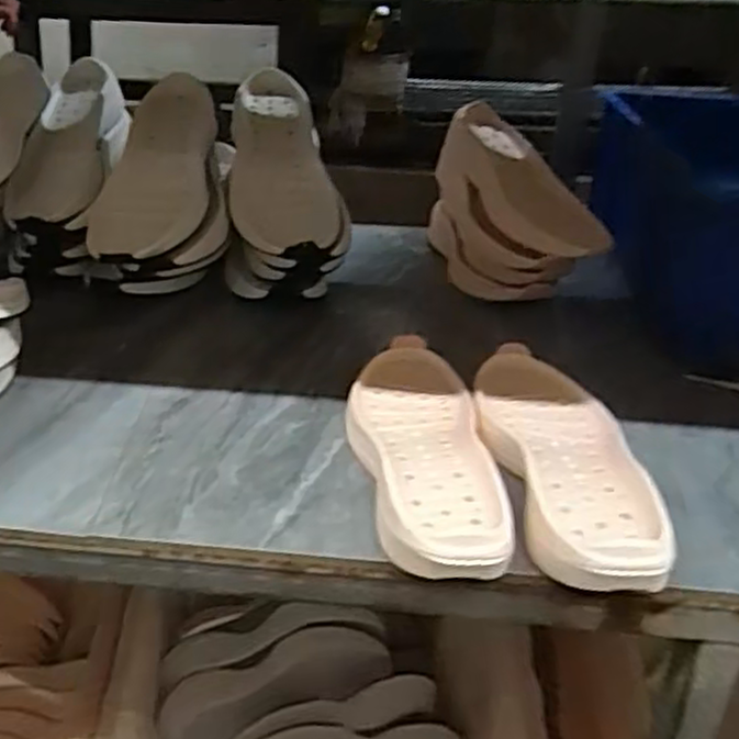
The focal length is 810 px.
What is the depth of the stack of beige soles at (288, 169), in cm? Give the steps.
Edges: (278, 67), (269, 297)
Real size: about 25.8 cm
Size in pixels = sqrt((278 - 269)^2 + (297 - 67)^2) = 230 px
Distance from the camera = focal length * real size / size in pixels = 810 * 25.8 / 230 = 90.9 cm
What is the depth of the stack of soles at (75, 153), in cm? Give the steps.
Edges: (89, 57), (21, 273)
Real size: about 26.4 cm
Size in pixels = sqrt((89 - 21)^2 + (273 - 57)^2) = 226 px
Distance from the camera = focal length * real size / size in pixels = 810 * 26.4 / 226 = 94.6 cm
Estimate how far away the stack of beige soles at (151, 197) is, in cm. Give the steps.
Edges: (210, 93), (119, 289)
Real size: about 24.3 cm
Size in pixels = sqrt((210 - 119)^2 + (289 - 93)^2) = 216 px
Distance from the camera = focal length * real size / size in pixels = 810 * 24.3 / 216 = 91.1 cm
